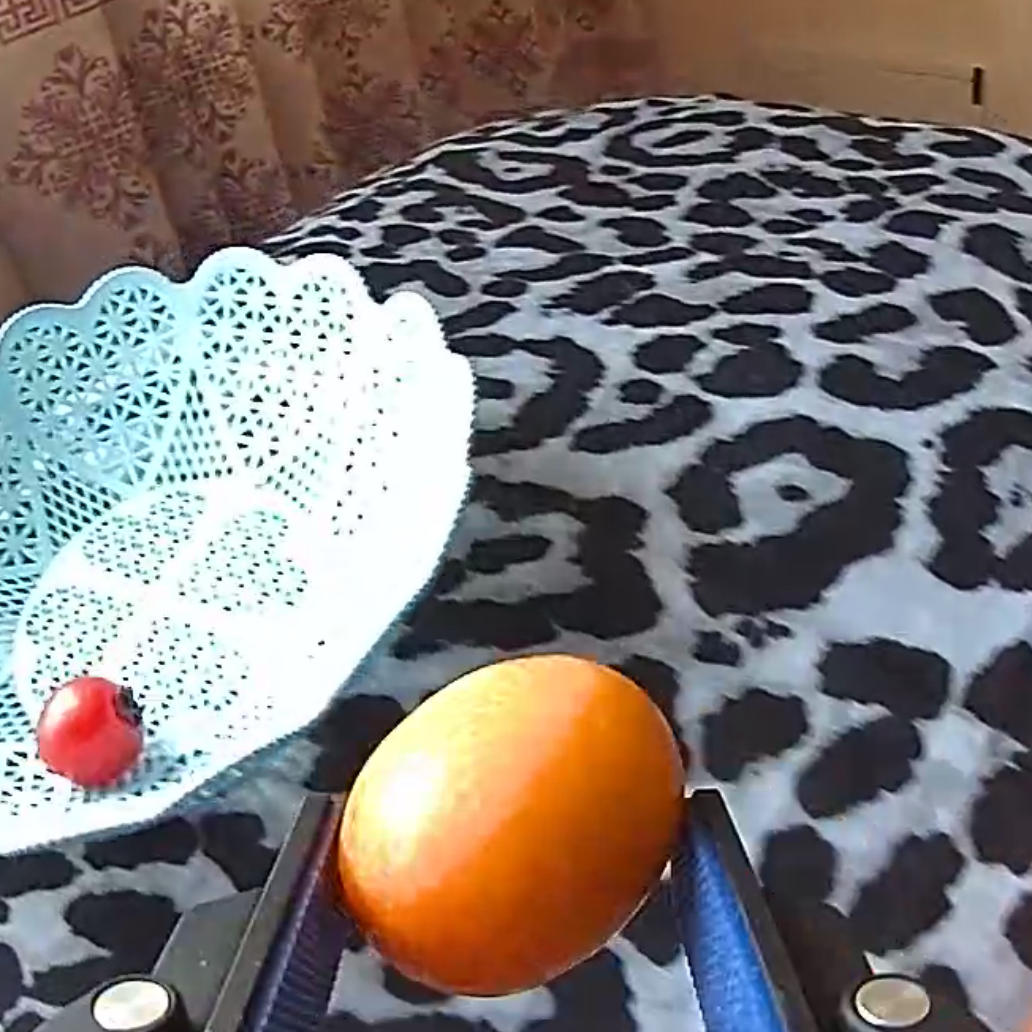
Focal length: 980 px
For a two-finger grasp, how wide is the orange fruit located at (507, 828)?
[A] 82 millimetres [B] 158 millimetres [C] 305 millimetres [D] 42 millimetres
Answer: [D]
